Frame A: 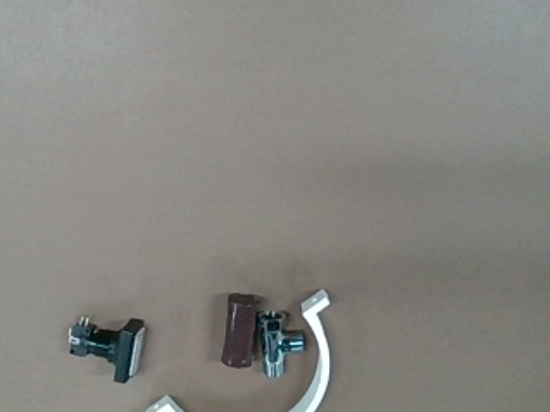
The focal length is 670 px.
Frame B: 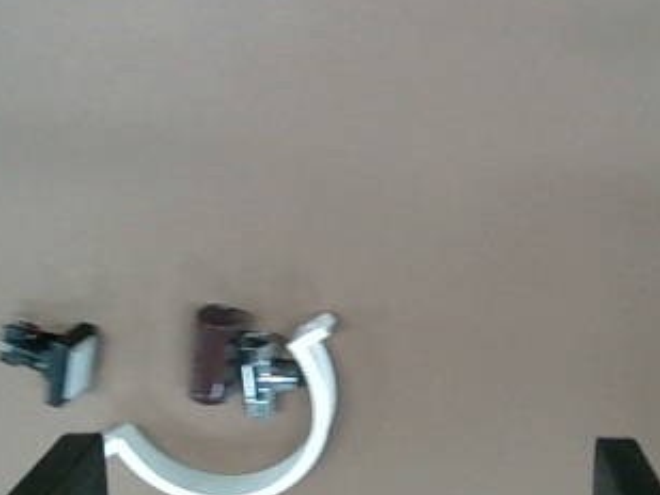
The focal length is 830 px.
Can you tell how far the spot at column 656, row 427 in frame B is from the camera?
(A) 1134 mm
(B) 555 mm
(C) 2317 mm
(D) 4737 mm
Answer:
B
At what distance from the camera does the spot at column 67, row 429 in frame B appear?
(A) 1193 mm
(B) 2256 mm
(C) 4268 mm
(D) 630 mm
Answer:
D
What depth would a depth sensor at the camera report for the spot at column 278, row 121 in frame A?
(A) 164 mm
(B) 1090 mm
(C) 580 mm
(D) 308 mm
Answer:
C
